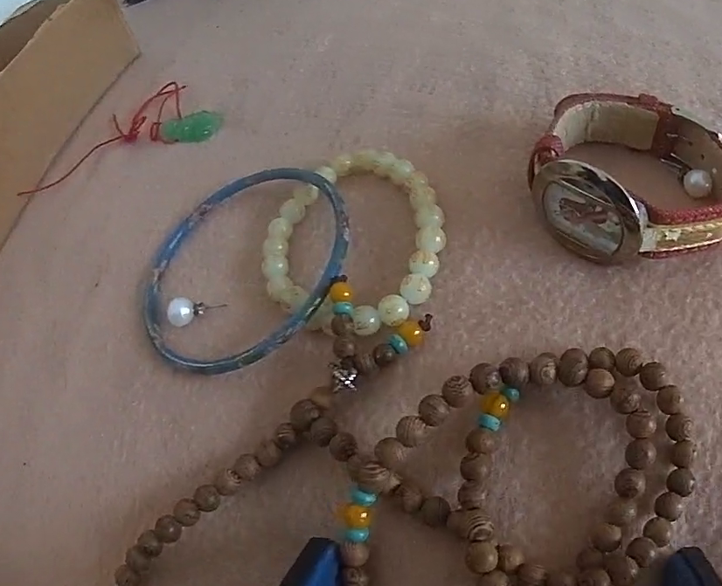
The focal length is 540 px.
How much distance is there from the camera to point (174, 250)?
6.90 inches

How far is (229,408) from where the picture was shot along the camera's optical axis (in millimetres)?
136

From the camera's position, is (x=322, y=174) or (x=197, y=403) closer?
(x=197, y=403)

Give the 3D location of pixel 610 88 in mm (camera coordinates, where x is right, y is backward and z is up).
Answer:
(84, -172, 79)

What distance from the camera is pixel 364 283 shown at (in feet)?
0.48

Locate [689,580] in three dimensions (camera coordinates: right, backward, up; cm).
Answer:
(5.9, -7.4, -5.2)

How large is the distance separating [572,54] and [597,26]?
32mm

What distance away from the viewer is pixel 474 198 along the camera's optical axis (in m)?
0.15

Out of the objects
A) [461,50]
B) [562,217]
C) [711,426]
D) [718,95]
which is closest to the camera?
[711,426]

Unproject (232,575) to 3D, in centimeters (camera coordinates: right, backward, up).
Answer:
(-3.4, -11.2, -6.3)

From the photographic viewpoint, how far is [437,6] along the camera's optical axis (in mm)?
234

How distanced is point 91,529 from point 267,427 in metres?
0.06

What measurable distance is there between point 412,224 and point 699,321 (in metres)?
0.08

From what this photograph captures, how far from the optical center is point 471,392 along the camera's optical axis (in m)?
0.12

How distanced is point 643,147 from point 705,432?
0.309ft

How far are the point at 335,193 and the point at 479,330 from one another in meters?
0.06

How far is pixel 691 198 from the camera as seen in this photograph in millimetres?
136

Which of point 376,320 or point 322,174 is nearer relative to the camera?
point 376,320

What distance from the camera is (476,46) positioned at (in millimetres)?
204

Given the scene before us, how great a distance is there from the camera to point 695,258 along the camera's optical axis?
0.413 ft

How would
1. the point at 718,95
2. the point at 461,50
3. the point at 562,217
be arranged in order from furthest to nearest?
the point at 461,50 → the point at 718,95 → the point at 562,217

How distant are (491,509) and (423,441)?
0.02 m

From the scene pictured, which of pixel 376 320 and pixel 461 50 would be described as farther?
pixel 461 50
